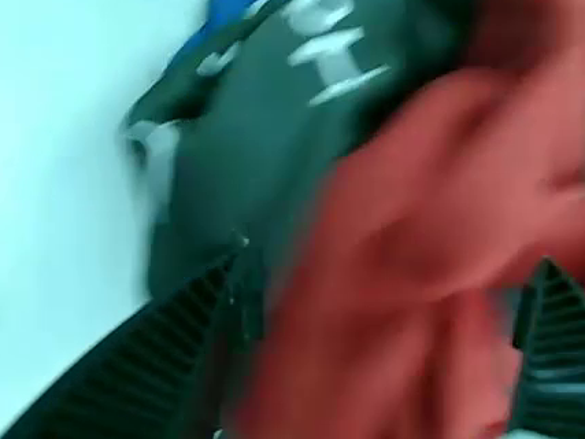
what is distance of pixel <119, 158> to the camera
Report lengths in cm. 28.1
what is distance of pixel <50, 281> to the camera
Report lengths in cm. 29.2
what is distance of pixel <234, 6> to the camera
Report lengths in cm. 26.0
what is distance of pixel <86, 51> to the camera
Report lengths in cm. 28.1
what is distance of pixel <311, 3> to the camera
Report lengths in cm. 19.5
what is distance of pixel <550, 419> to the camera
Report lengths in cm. 8.6
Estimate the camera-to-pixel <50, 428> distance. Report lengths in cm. 8.5
